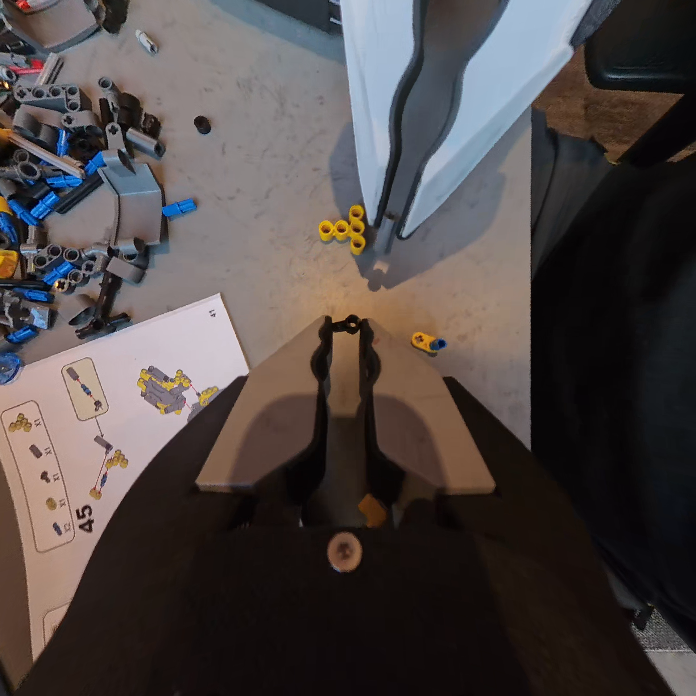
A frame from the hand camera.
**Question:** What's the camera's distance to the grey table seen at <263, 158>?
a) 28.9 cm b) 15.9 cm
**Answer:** b

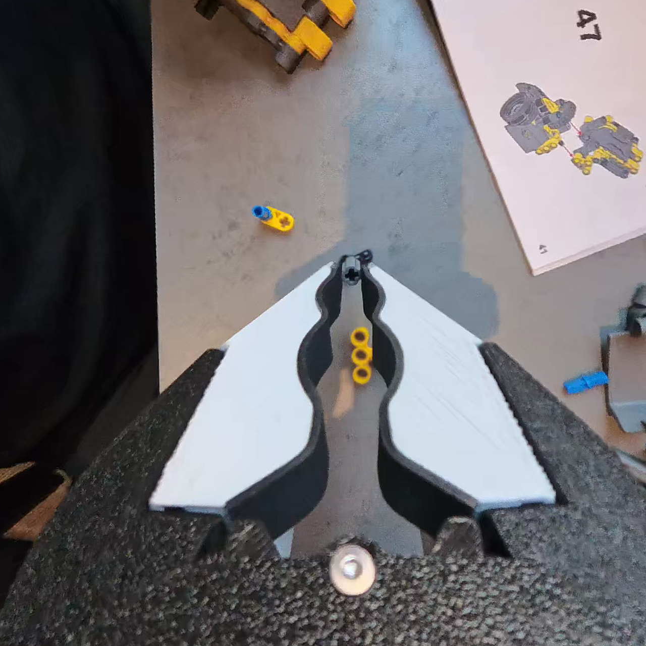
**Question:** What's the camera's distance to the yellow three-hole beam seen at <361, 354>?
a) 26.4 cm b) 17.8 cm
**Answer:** b

